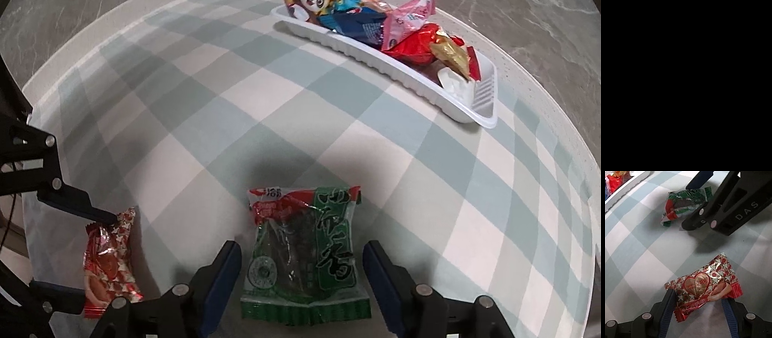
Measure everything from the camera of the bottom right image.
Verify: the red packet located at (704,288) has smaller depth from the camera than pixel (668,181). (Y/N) Y.
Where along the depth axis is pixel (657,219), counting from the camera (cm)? 18.7 centimetres from the camera.
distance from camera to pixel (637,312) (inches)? Around 5.2 inches.
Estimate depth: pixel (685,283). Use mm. Approximately 113 millimetres.
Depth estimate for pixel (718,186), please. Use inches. I'd estimate 7.7 inches.
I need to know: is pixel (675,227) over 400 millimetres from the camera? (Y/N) N.
